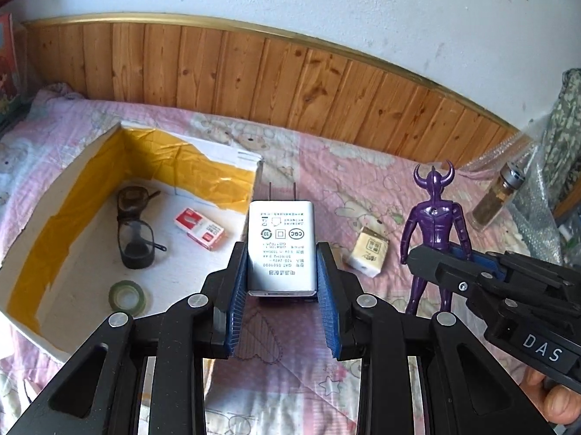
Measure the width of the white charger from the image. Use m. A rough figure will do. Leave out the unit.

0.03

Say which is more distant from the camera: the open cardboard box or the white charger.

open cardboard box

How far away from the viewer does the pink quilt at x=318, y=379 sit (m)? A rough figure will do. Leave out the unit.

0.26

